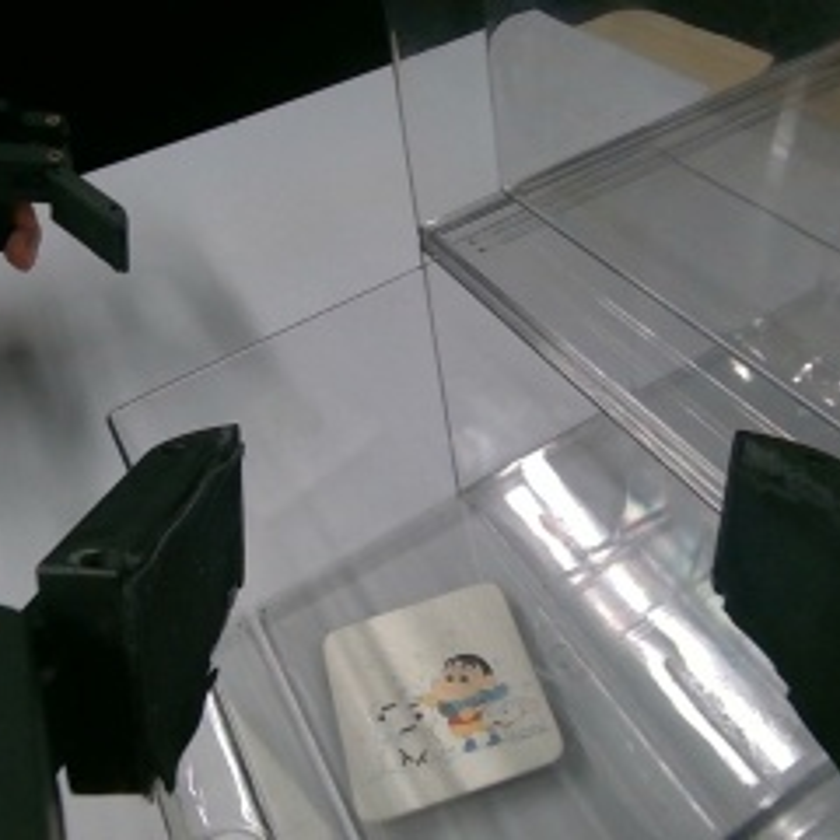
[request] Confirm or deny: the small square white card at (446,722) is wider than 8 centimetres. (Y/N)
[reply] N.
